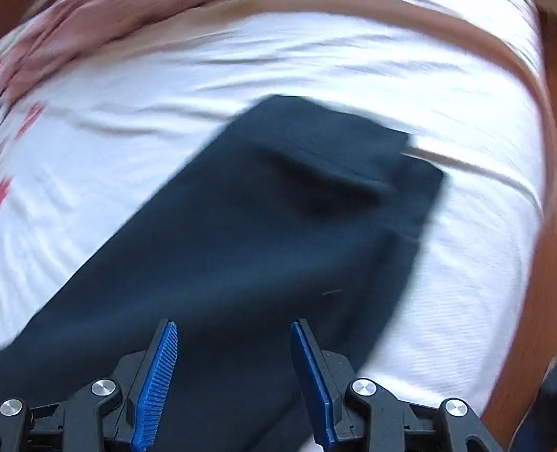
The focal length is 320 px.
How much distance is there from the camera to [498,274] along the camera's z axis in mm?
145

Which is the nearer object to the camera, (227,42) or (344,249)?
(344,249)

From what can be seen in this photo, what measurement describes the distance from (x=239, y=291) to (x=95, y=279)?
11.7cm

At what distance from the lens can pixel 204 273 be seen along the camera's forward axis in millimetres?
178

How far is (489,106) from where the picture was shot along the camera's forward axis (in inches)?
7.62

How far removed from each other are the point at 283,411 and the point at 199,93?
269 millimetres

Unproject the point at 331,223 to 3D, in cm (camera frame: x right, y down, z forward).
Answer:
(2.9, -0.1, 17.6)

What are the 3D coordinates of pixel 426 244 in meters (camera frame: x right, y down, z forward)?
(0.082, 0.009, 0.164)

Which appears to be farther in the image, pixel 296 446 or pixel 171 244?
pixel 171 244

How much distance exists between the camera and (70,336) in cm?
17.6

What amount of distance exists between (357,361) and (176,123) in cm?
23.9

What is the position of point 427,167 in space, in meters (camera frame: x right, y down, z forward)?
(0.094, -0.038, 0.184)

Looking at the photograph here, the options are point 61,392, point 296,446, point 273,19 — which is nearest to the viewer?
point 296,446

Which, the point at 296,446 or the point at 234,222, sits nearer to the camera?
the point at 296,446

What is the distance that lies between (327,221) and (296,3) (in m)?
0.282

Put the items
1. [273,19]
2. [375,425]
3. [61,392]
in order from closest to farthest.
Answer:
[375,425] → [61,392] → [273,19]

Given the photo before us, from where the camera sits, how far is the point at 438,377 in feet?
0.426

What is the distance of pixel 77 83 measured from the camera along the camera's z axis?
43.6cm

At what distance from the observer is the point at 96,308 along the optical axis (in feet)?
0.616

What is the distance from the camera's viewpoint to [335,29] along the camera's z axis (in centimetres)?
26.8

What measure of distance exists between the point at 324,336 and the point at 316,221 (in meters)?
0.064

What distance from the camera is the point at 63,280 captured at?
22.2 centimetres

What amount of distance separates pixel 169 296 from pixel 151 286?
0.70 inches
